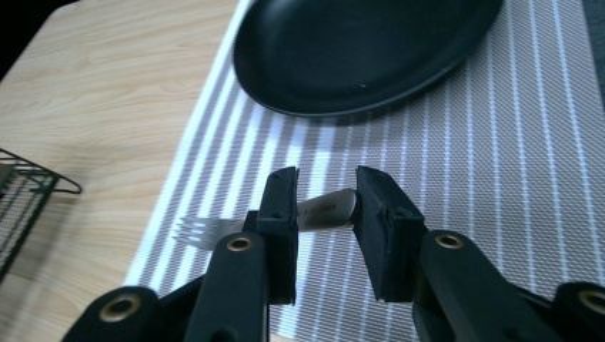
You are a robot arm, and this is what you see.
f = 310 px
(1) Tell me the distance between the camera and the fork seen at (207, 231).
A) 9.1 inches B) 6.4 inches C) 12.9 inches
Solution: A
(2) How far away from the viewer does the point at (194, 242) sit?
A) 12.8 inches B) 9.1 inches
Solution: B
(3) Estimate depth: the point at (532, 265).
A) 10.2 inches B) 5.9 inches
Solution: B
(4) Does the point at (143, 44) or the point at (70, 240) sit farther from the camera?
A) the point at (143, 44) B) the point at (70, 240)
Solution: A
